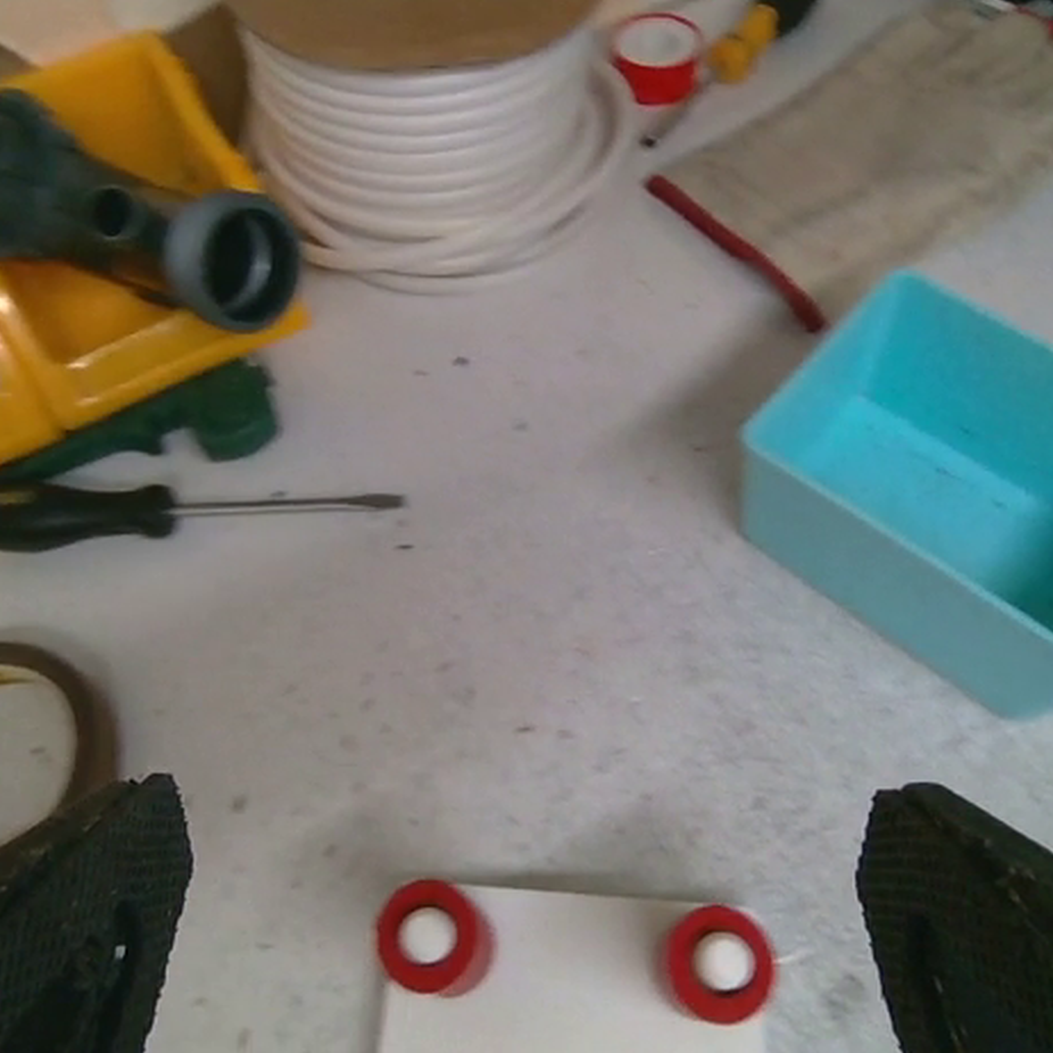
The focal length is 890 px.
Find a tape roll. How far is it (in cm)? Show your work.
Position in the image: (656, 46)
Opposite edges: (612, 60), (699, 60)
Size in pixels = 699 - 612 = 87 px
Real size ~ 4.9 cm
Distance from the camera = focal length * real size / size in pixels = 890 * 4.9 / 87 = 50.1 cm
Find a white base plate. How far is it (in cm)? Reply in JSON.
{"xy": [569, 990], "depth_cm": 28.8}
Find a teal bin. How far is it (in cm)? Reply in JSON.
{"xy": [1020, 517], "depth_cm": 36.8}
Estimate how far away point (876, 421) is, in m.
0.396
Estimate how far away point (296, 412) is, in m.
0.421
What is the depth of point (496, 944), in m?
0.295
